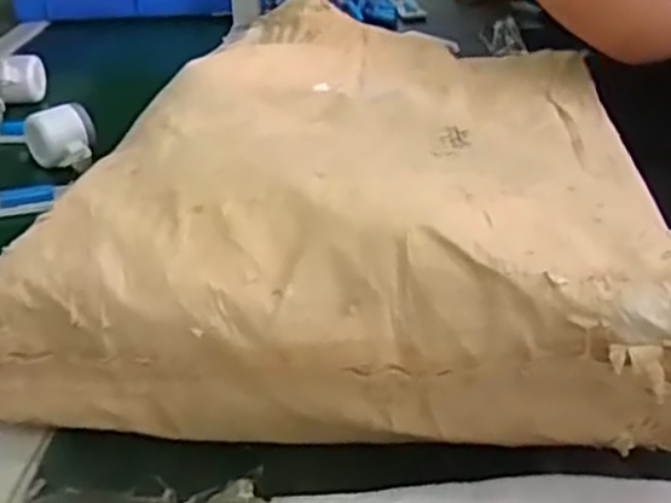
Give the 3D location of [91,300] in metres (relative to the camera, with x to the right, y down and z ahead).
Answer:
(-0.139, 0.027, 0.485)

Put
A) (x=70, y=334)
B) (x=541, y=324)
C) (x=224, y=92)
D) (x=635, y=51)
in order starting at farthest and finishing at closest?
(x=635, y=51) > (x=224, y=92) > (x=70, y=334) > (x=541, y=324)

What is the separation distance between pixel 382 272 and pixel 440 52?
2.138ft

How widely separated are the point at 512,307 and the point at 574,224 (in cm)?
10.6

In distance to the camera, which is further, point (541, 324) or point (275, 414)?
point (275, 414)

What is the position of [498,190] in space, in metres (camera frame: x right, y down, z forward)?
(0.106, -0.040, 0.535)

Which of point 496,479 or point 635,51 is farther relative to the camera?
point 635,51

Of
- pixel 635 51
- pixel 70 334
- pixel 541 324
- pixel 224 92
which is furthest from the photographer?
pixel 635 51

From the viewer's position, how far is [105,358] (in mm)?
490

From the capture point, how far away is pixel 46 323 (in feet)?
1.609

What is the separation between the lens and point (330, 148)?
22.72 inches

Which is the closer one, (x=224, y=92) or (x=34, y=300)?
(x=34, y=300)

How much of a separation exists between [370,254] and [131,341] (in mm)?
143

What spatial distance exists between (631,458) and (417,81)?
0.573 meters

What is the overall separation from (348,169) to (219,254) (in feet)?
0.331

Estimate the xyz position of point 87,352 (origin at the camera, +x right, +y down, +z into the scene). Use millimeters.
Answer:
(-142, 57, 491)

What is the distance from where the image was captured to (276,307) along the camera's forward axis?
18.47 inches

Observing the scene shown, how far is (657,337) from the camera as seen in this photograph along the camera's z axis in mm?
428

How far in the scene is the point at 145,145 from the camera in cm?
59.8

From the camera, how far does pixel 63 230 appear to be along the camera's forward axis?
515 millimetres

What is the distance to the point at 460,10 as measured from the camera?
129.6cm

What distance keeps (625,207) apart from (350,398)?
22.6cm

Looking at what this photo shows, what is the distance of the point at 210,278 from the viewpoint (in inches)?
18.90
